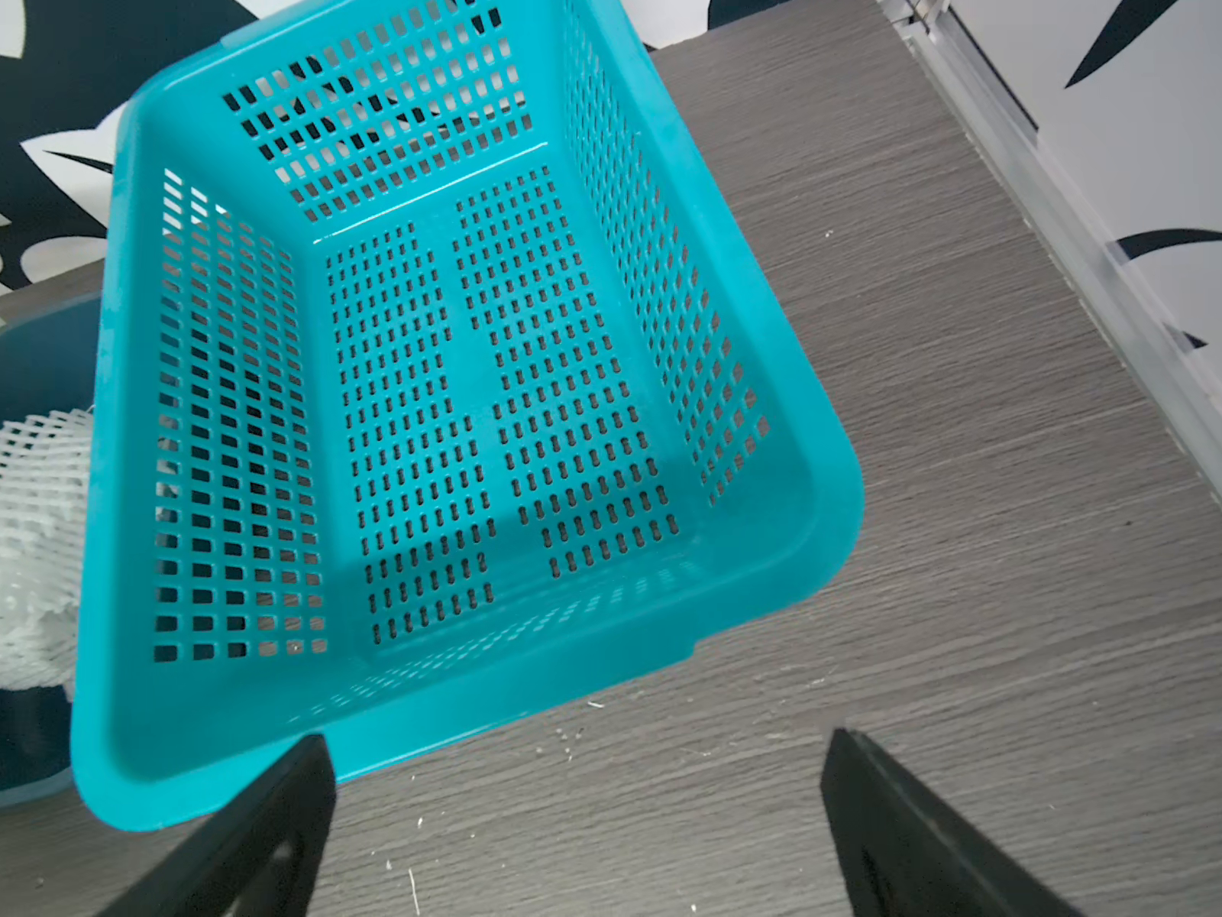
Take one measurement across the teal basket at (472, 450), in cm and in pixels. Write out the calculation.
Physical size ≈ 26.3 cm
Edges: (92, 476), (744, 242)
Apparent size = √((744 − 92)² + (476 − 242)²) = 693 px
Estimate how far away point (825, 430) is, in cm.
15.2
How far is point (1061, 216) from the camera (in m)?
0.319
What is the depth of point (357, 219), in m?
0.355
